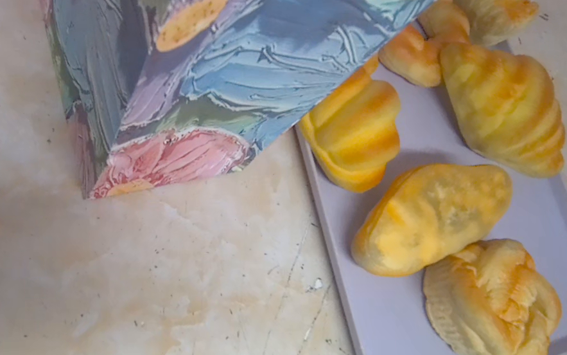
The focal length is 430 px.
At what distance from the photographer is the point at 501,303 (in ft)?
1.059

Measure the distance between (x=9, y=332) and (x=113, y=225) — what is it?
7.9 centimetres

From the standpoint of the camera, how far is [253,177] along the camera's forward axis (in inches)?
12.11

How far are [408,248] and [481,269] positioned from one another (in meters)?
0.053

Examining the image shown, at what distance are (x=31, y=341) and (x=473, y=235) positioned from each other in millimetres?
294

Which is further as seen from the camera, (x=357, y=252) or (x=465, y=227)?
(x=465, y=227)

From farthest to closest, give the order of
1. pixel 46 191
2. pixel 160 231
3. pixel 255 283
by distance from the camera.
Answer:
pixel 255 283
pixel 160 231
pixel 46 191

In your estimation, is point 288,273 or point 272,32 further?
point 288,273

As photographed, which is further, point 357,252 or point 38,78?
point 357,252

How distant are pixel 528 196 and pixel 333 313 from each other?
236 mm

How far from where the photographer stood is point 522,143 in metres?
0.402

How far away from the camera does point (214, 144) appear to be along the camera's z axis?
24.1 centimetres

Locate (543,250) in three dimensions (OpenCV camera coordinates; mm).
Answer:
(214, 61, 435)

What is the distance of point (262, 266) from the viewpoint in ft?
0.946

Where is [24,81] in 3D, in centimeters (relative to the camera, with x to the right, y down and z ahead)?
(-15.8, -5.6, 24.0)

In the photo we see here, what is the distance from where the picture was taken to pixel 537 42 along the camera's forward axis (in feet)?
1.817

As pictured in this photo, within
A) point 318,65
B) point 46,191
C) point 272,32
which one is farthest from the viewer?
point 46,191

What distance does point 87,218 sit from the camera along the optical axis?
235mm

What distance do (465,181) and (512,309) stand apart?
8.5 cm

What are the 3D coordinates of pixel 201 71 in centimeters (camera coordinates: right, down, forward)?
(-3.2, -3.7, 16.4)

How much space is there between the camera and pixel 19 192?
8.59 inches

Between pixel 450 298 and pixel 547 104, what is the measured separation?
0.170 m

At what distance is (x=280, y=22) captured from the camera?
0.512ft
